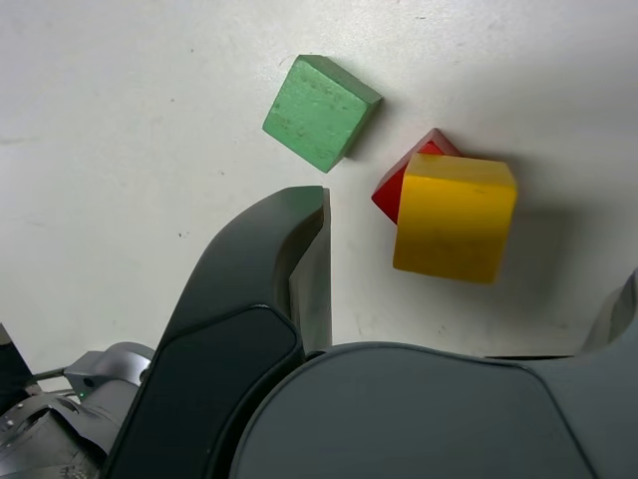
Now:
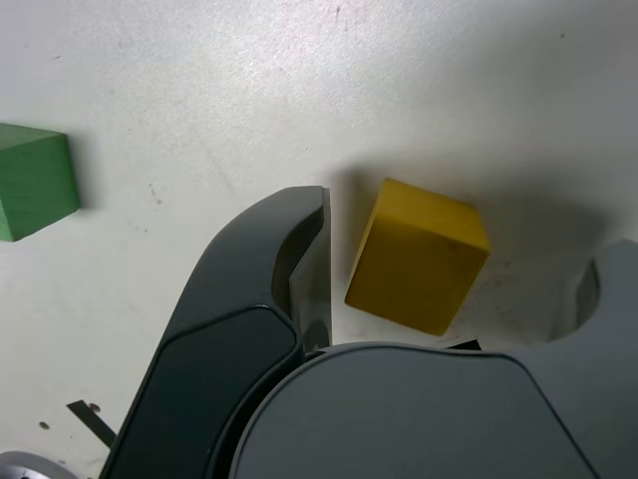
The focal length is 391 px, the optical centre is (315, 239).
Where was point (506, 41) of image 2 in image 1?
out of view
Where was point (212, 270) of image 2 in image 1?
on the gripper
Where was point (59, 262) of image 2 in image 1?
[301, 181]
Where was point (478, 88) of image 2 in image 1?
out of view
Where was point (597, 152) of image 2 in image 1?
out of view
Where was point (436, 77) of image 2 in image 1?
out of view
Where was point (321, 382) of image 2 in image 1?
on the gripper
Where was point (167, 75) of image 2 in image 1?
[530, 51]
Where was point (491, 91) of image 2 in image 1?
out of view
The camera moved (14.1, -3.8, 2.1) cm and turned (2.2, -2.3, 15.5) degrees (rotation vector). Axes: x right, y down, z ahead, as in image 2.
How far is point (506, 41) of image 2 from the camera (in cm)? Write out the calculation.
In image 1: out of view, so can't triangulate
Depth by eye ≈ 12.7 cm
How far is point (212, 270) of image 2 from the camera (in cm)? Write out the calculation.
In image 1: it moves with the camera, so can't triangulate
Depth by eye ≈ 8.5 cm
